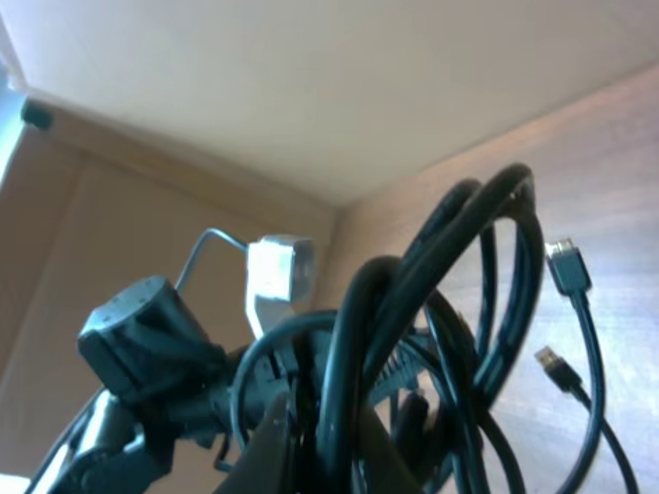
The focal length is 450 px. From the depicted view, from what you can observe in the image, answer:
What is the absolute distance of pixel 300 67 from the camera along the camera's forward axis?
2.136ft

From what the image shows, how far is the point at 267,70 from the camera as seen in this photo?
68.1cm

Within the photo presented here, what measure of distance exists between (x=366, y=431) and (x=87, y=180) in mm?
1100

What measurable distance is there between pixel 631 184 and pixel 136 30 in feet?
2.23

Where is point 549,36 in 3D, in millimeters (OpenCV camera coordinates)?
(233, -222, 478)

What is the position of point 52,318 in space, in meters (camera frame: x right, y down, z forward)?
(-0.602, 0.156, 0.971)

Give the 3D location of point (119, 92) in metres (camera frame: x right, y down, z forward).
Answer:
(-0.412, -0.302, 0.879)

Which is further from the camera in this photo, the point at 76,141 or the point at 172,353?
the point at 76,141

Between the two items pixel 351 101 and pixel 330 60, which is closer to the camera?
pixel 330 60

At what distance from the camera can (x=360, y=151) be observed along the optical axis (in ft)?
2.80

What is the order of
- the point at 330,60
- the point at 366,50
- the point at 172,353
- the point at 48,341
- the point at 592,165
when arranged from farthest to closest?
the point at 48,341
the point at 330,60
the point at 366,50
the point at 592,165
the point at 172,353

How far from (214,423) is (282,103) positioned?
1.912ft

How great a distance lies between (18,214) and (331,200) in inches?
27.59

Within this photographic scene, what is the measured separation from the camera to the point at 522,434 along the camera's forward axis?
0.47 meters

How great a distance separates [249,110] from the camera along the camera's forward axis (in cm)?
81.7

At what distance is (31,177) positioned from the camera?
0.97 m

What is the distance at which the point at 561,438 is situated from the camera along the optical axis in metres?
0.43

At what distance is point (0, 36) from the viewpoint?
78.9 cm

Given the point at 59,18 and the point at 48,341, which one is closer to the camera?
the point at 59,18

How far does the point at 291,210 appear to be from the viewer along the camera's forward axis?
114.5 cm

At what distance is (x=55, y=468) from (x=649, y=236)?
53.1 centimetres

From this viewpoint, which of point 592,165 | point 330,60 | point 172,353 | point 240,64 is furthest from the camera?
point 240,64

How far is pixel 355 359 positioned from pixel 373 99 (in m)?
0.65
